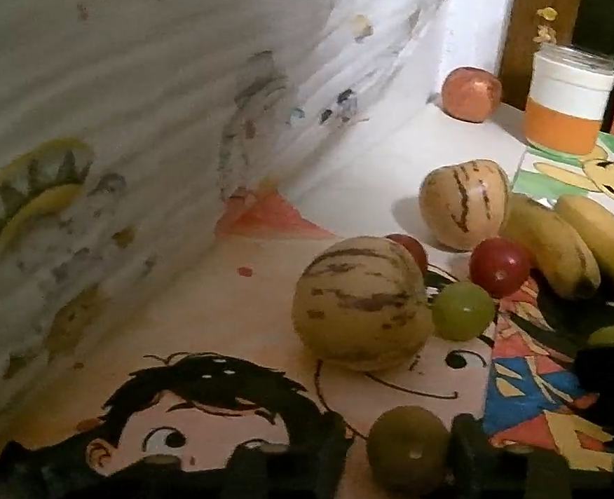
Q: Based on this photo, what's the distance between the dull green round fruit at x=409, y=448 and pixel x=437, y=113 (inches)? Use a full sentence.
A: The dull green round fruit at x=409, y=448 and pixel x=437, y=113 are 18 inches apart.
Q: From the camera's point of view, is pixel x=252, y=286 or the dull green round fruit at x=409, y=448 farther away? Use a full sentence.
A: Of the dull green round fruit at x=409, y=448 and pixel x=252, y=286, the more distant from the viewpoint is pixel x=252, y=286.
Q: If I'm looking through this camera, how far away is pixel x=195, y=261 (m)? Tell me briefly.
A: Pixel x=195, y=261 lies at roughly 0.22 meters from the camera.
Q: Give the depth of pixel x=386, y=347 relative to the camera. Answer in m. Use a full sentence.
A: Relative to the camera, pixel x=386, y=347 sits at a depth of 0.18 meters.
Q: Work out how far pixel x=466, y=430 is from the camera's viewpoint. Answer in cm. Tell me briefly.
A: The depth of pixel x=466, y=430 is 12 centimeters.
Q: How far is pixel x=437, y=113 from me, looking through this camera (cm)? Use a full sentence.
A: Seen from the camera, pixel x=437, y=113 lies at a depth of 54 centimeters.
